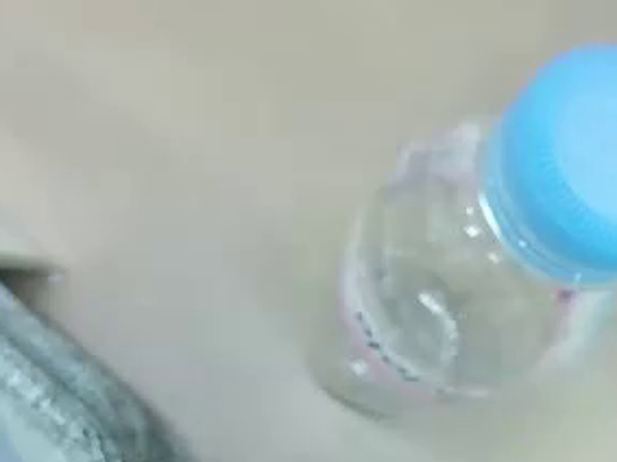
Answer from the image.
Tell me the distance from the viewpoint to the point at column 210, row 27. Reply in plain English. Answer: 0.294 metres.
Who's closer to the camera, the point at column 42, row 314 or the point at column 441, row 5? Reply in plain English. Answer: That's the point at column 42, row 314.
Which is further into the scene, the point at column 578, row 216 or the point at column 306, row 238? Reply in plain English. Answer: It's the point at column 306, row 238.
